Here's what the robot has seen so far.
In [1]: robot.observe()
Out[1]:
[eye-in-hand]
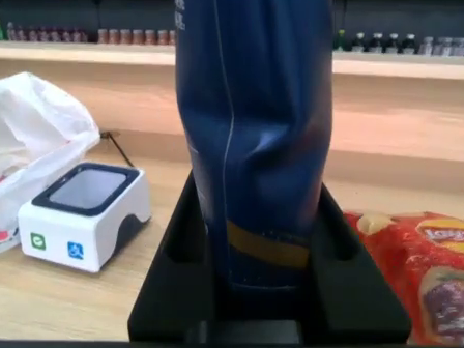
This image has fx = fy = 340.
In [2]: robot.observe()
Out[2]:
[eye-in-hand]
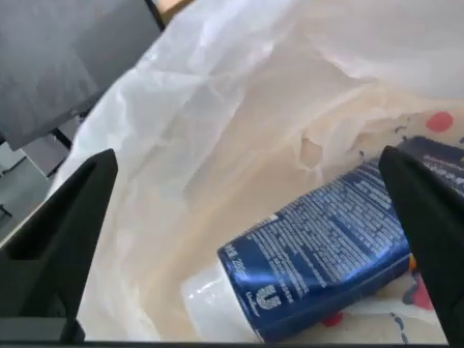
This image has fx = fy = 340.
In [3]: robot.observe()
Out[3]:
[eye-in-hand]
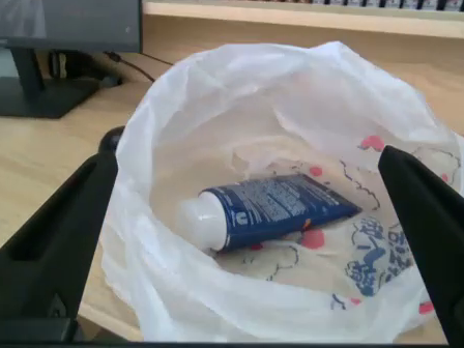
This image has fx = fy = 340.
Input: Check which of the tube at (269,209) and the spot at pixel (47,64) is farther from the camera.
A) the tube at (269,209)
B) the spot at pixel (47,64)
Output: B)
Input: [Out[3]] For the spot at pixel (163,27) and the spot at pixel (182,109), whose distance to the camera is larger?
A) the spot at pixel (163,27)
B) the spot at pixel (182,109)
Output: A)
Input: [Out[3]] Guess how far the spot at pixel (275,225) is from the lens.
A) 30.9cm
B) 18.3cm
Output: A)
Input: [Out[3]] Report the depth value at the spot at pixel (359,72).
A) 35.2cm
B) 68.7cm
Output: A)
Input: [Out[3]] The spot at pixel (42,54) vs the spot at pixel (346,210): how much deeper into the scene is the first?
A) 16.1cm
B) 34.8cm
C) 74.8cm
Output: B)
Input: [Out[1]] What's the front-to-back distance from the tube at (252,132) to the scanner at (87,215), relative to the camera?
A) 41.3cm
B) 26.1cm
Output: B)
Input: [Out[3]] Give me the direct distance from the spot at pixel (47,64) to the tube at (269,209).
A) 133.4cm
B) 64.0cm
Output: B)
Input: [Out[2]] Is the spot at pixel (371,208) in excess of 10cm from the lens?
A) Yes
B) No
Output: A)
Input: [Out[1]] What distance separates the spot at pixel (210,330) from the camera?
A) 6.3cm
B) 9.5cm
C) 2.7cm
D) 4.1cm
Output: A)
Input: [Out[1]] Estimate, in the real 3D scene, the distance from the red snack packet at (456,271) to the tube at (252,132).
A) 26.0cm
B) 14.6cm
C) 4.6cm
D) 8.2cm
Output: A)
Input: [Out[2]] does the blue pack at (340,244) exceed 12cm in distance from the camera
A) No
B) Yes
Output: B)
